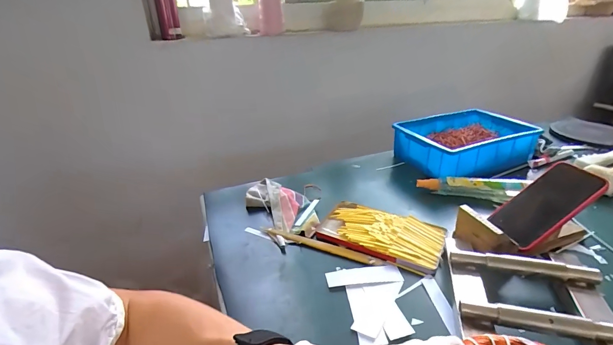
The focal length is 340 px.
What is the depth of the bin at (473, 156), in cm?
80.8
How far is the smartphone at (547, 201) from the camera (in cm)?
52.3
